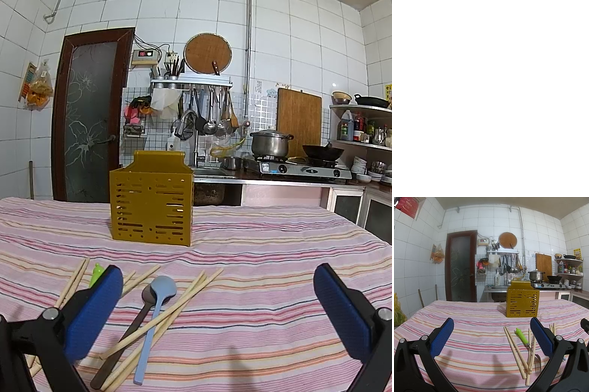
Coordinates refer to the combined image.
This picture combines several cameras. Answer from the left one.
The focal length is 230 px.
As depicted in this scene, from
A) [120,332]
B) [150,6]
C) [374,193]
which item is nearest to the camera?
[120,332]

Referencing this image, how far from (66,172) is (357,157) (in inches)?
99.14

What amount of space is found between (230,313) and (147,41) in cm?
190.3

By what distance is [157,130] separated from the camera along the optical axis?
1.663 metres

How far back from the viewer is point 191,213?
410mm

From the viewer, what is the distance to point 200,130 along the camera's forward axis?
1.558 m

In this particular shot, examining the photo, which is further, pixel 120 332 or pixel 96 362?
pixel 120 332

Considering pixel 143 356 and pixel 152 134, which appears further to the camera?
pixel 152 134

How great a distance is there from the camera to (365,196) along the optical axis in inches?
50.21

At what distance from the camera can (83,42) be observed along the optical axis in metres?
1.454

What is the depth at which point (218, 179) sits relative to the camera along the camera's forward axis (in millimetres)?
1199

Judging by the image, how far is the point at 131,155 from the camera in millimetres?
1701

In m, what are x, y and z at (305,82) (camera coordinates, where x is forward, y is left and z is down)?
(1.655, -0.921, -0.989)

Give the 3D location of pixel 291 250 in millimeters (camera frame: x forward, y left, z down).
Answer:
(381, -169, 97)

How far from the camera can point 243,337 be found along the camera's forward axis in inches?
7.58

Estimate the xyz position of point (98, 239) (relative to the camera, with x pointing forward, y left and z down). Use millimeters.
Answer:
(407, 185, 80)

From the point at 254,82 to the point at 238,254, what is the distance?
1659 mm

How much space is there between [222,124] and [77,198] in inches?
51.66

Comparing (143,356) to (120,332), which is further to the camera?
(120,332)

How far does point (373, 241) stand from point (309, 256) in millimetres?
173

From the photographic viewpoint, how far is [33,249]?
0.334m

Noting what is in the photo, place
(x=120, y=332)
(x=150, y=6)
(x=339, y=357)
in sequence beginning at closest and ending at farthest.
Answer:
1. (x=339, y=357)
2. (x=120, y=332)
3. (x=150, y=6)

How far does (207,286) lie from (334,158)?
150.9 cm
